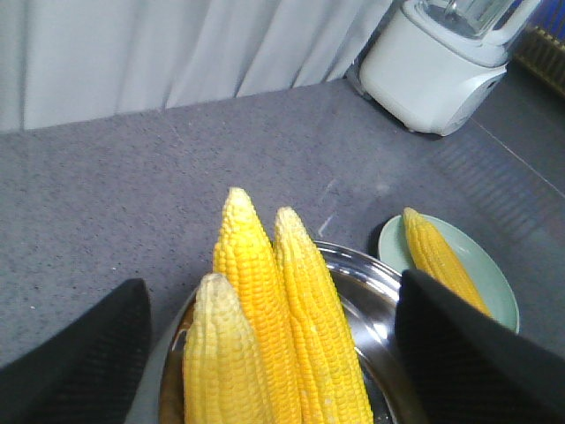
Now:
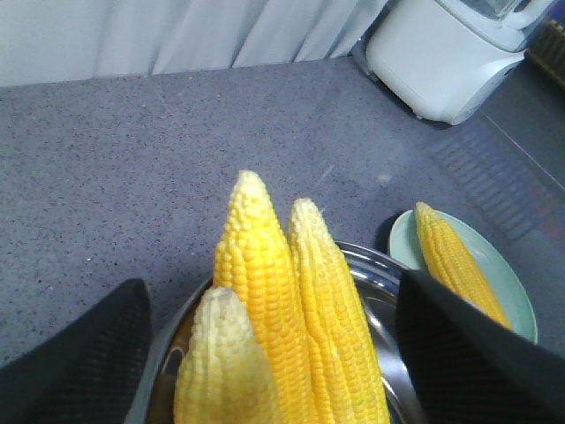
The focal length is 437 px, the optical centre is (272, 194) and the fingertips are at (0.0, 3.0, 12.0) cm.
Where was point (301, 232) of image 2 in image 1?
[283, 234]
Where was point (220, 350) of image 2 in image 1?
[214, 318]
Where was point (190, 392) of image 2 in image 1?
[193, 351]
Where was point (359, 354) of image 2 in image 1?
[334, 330]
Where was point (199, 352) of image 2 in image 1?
[199, 321]
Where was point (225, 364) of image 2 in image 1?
[218, 328]
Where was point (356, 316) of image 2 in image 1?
[330, 300]
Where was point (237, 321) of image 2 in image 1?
[226, 297]
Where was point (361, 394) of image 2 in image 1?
[337, 363]
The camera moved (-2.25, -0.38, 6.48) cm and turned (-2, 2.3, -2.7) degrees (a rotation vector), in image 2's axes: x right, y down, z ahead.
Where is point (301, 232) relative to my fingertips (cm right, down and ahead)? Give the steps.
In image 1: (283, 234)
Lens distortion: small
With the camera's turn undone = (283, 234) rotated by (2, -2.3, 2.7) degrees = (264, 219)
Parallax in x = 264 - 301 = -37 px
Pixels from centre = 264 - 272 = -8 px
Depth = (focal length × move right - pixels from centre × move ahead) / parallax = (437 × (-2.25) - (-8) × 6.48) / (-37) = (-983.25 - (-51.84)) / (-37) = -931.41 / (-37) = 25.2 cm
Right of the camera = (x - centre x) × depth / focal length = (301 - 272) × 25.2 / 437 = 1.7 cm
Down from the camera = (y - centre y) × depth / focal length = (232 - 194) × 25.2 / 437 = 2.2 cm
From the fingertips = (right, down, depth) - fingertips = (1.7, 2.2, 25.2) - (0.0, 3.0, 12.0) = (1.7, -0.8, 13.2) cm
Between the fingers? no
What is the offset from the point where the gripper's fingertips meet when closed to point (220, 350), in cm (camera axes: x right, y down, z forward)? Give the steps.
In image 1: (214, 318)
Lens distortion: small
With the camera's turn undone = (214, 318) rotated by (2, -2.3, 2.7) degrees = (191, 299)
Parallax in y = 299 - 350 = -51 px
Pixels from centre = 299 - 194 = 105 px
Depth = (focal length × move down - pixels from centre × move ahead) / parallax = (437 × (-0.38) - 105 × 6.48) / (-51) = (-166.06 - 680.4) / (-51) = -846.46 / (-51) = 16.6 cm
Right of the camera = (x - centre x) × depth / focal length = (220 - 272) × 16.6 / 437 = -2.0 cm
Down from the camera = (y - centre y) × depth / focal length = (350 - 194) × 16.6 / 437 = 5.9 cm
From the fingertips = (right, down, depth) - fingertips = (-2.0, 5.9, 16.6) - (0.0, 3.0, 12.0) = (-2.0, 2.9, 4.6) cm
Between the fingers? no
